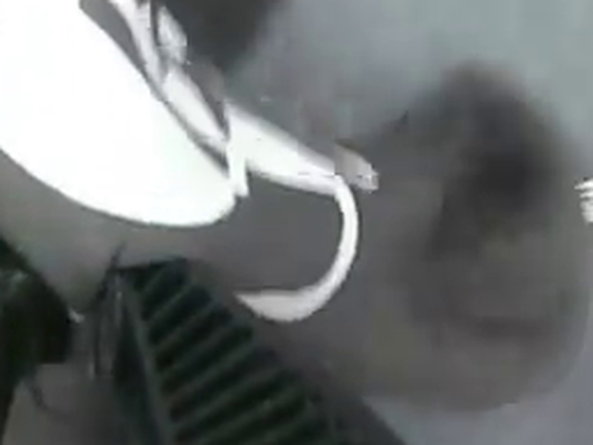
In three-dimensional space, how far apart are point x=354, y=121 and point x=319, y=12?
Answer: A straight line from point x=354, y=121 to point x=319, y=12 would be 3.5 centimetres long.
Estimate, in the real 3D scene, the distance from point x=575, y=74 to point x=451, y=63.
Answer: The distance separating point x=575, y=74 and point x=451, y=63 is roughly 3.8 centimetres.
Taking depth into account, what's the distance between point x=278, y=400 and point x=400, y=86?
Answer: As the crow flies, point x=278, y=400 to point x=400, y=86 is 23.2 centimetres.
